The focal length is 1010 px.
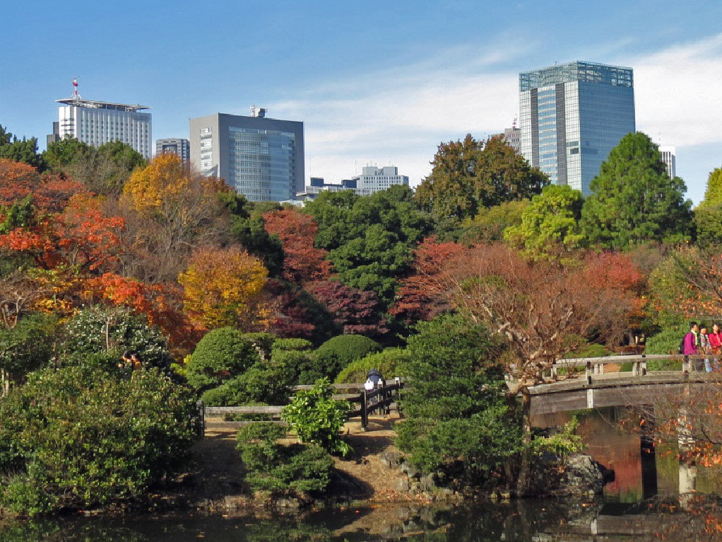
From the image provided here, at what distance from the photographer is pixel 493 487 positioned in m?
18.6

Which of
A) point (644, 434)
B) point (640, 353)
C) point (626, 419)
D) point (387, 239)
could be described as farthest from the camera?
point (387, 239)

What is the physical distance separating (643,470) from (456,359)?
5463mm

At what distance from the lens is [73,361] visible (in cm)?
1853

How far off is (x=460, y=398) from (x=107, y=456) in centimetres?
601

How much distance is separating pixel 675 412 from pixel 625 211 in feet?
70.8

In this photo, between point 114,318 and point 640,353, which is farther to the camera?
point 640,353

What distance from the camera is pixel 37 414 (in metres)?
17.3

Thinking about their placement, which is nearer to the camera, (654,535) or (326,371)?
(654,535)

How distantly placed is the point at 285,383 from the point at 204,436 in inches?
75.8

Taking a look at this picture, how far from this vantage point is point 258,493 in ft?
59.5

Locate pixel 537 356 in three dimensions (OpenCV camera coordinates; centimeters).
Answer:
(360, 174, 2054)

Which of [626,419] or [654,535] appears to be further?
[626,419]

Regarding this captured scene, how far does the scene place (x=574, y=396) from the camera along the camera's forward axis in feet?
64.6

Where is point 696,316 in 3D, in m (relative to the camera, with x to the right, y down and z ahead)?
(4.57, 0.62, 13.63)

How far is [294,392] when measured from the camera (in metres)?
20.2

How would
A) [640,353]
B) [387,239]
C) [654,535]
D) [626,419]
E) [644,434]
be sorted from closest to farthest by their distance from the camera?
[654,535] → [644,434] → [626,419] → [640,353] → [387,239]

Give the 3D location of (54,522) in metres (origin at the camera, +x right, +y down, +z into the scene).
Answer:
(-5.03, 4.12, 16.87)

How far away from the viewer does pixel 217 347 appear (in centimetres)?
2120

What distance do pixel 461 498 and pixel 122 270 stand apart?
13.9 metres

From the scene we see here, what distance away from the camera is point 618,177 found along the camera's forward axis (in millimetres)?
38509

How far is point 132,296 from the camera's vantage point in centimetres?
2383

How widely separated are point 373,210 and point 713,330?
69.9 ft
